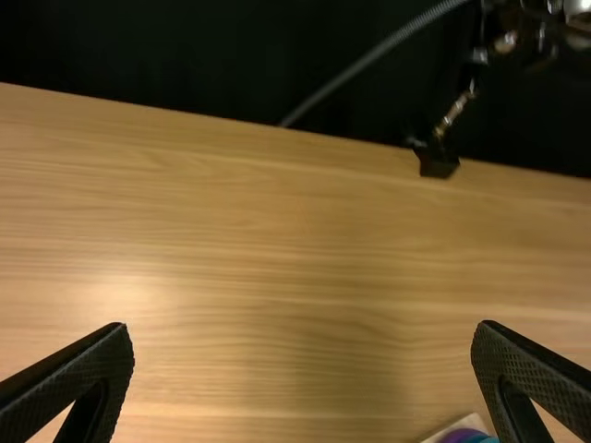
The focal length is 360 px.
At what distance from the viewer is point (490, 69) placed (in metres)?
0.556

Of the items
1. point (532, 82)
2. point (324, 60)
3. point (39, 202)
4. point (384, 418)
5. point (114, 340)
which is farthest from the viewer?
point (532, 82)

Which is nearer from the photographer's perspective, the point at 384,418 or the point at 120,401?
the point at 120,401

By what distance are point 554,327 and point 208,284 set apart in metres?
0.411

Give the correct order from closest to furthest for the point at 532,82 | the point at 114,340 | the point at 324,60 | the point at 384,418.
the point at 114,340 < the point at 384,418 < the point at 324,60 < the point at 532,82

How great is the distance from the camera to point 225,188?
0.432 metres

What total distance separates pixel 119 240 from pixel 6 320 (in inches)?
4.51

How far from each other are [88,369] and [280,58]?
51.5 cm

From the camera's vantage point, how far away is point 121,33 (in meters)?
0.451

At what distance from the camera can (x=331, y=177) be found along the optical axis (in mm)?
476

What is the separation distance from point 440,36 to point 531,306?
0.377m

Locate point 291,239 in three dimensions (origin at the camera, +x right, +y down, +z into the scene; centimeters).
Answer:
(-0.8, 2.3, 41.6)

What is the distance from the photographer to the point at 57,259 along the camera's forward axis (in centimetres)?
35.0

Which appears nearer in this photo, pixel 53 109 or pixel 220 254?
pixel 220 254

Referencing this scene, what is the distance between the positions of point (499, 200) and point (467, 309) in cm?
19.1

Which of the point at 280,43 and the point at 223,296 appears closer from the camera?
the point at 223,296

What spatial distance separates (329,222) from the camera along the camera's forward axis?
17.29 inches

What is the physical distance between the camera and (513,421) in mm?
67

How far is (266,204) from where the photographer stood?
434 mm

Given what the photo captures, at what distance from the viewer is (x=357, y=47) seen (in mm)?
514

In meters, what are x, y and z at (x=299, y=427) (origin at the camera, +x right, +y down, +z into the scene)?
(0.001, 0.187, 0.321)

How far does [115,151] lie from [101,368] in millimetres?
414

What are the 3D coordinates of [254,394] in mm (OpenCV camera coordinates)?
(-40, 159, 327)
